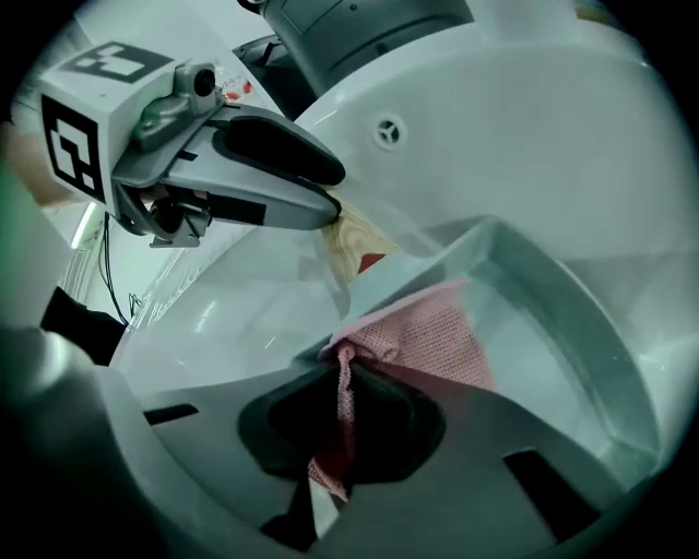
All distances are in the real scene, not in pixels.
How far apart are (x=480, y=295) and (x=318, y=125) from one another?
0.661ft

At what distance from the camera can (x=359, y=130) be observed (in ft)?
0.341

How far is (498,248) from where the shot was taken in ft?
0.290

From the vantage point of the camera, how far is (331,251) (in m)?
0.117

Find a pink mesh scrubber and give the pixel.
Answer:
[426,333]

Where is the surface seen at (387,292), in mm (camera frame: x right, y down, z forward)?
(27, 10, 109)

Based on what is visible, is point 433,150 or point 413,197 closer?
point 433,150

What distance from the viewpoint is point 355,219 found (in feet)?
0.365

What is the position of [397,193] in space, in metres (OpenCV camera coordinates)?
(0.043, -0.073, 0.132)

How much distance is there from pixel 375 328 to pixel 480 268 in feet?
0.289

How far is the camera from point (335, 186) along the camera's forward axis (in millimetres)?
144

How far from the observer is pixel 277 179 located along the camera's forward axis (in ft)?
0.264

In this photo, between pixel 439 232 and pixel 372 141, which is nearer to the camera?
pixel 372 141

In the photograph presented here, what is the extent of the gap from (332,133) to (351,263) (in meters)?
0.125

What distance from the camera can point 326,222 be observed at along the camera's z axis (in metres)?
0.108

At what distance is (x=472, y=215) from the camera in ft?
0.309

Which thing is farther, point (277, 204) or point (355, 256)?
point (355, 256)

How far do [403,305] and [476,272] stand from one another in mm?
60
